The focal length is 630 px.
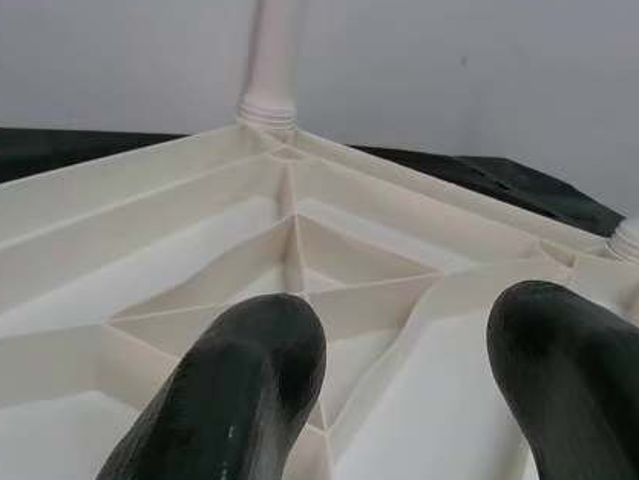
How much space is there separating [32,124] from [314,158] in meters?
0.201

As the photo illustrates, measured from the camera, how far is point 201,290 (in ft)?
0.972

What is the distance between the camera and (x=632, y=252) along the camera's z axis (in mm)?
406

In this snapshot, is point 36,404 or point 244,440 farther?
point 36,404

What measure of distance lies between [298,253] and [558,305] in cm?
24.9

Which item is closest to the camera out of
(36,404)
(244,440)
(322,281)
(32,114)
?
(244,440)

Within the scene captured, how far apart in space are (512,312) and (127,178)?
295 millimetres

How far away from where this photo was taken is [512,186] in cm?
63.4

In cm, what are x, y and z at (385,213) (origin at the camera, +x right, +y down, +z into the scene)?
(4.5, -1.7, 41.9)

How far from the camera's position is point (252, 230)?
368 mm

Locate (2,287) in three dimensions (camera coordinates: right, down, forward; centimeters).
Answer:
(-12.9, 2.0, 26.0)

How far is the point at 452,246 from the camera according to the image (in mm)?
402

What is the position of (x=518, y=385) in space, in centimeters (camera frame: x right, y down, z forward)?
(3.0, 2.2, 9.0)

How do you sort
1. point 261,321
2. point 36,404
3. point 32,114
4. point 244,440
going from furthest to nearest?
point 32,114
point 36,404
point 261,321
point 244,440

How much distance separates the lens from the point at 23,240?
275 mm

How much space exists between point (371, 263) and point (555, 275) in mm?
132

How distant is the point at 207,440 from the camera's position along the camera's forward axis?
0.061 m

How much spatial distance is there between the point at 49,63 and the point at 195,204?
16.7 centimetres

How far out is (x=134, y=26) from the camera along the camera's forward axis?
0.455 metres

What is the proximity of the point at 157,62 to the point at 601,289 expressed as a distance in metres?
0.348

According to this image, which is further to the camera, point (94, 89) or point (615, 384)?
point (94, 89)

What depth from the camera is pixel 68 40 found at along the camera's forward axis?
0.443 meters

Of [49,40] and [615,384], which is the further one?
[49,40]
